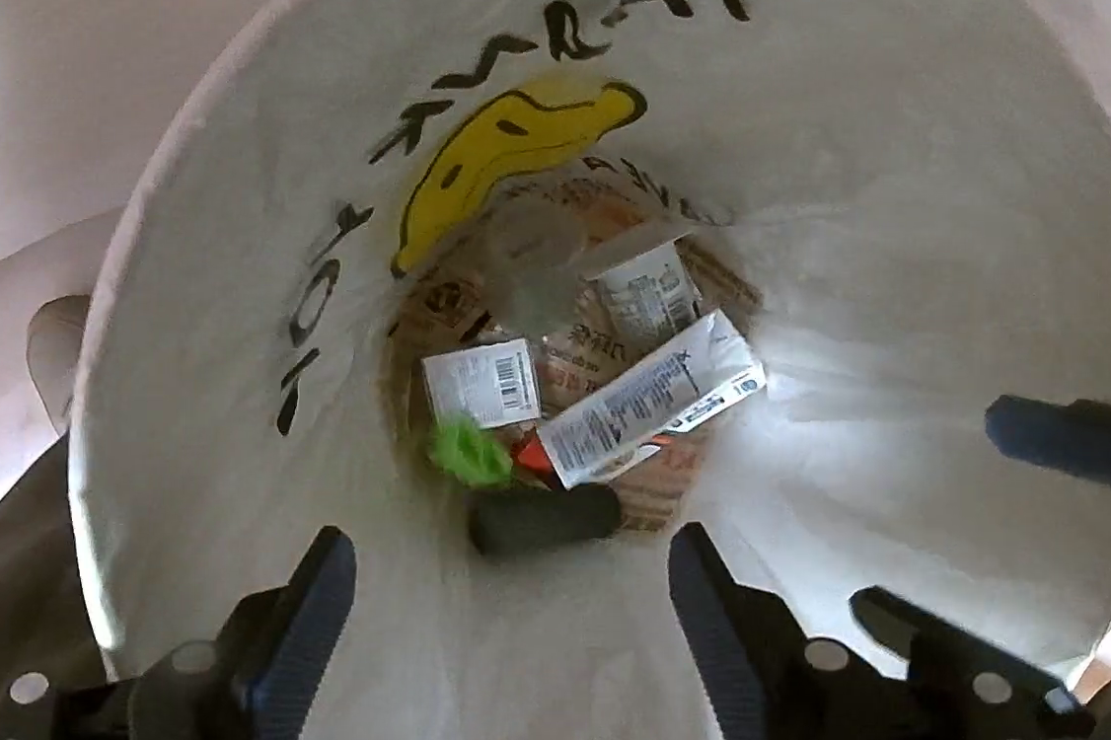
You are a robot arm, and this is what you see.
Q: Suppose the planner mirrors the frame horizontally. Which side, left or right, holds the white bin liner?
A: Left
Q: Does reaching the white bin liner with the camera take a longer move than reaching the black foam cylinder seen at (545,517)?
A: No
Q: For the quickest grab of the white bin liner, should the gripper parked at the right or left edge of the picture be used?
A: Right
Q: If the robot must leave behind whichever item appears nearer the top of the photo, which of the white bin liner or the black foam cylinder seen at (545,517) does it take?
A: The black foam cylinder
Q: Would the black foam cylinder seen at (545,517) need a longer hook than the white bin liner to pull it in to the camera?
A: Yes
